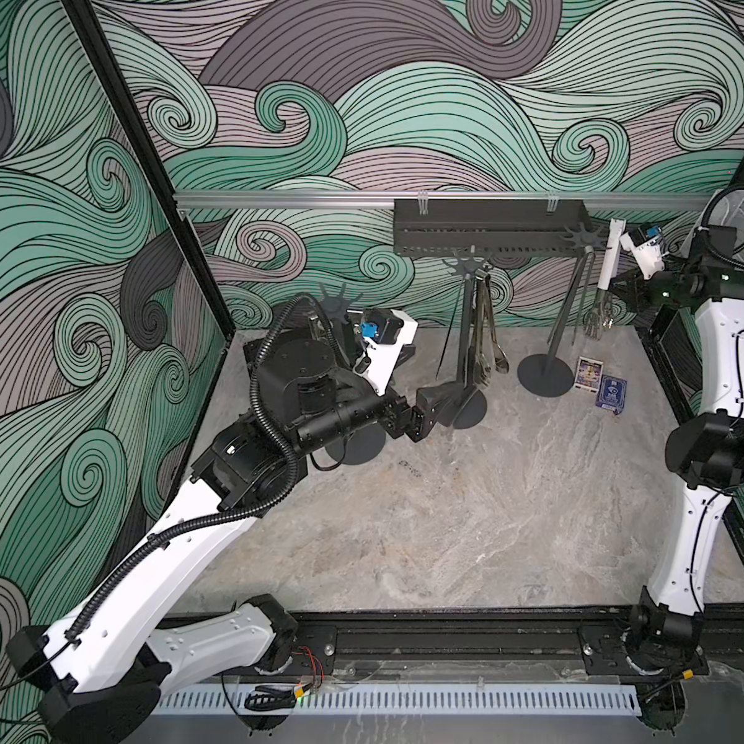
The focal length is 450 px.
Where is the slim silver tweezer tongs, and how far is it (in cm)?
(602, 309), 87.7 cm
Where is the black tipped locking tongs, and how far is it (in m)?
(482, 284), 0.752 m
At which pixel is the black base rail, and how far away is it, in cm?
(634, 633), 67.6 cm
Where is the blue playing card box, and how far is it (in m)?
(611, 394), 1.077 m
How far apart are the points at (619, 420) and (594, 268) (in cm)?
39.9
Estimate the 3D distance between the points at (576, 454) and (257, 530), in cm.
68.8
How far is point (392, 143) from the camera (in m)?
0.905
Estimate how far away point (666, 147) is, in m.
0.906
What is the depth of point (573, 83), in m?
0.825
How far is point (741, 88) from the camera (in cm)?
81.8
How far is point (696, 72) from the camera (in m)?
0.794
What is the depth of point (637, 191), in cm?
97.6
